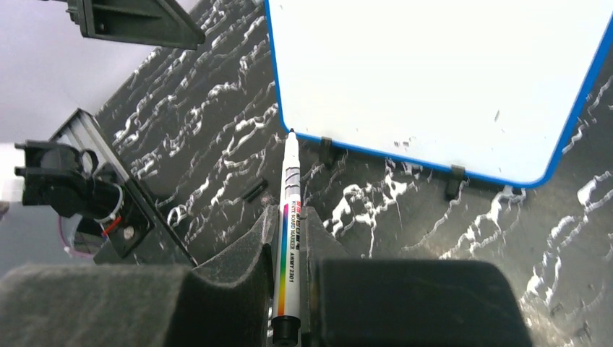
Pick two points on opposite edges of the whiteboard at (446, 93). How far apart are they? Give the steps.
Real size ≈ 29.4 cm
Edge pixels: (277, 93), (588, 93)
Size in the image = 588 - 277 = 311 px
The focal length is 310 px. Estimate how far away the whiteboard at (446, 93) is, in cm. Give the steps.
Depth = focal length · real size / size in the image = 310 · 29.4 / 311 = 29.3 cm
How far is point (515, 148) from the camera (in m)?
0.280
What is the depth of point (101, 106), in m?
0.715
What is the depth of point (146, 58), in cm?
67.5
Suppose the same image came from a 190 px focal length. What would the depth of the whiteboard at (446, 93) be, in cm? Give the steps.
Depth = focal length · real size / size in the image = 190 · 29.4 / 311 = 18.0 cm
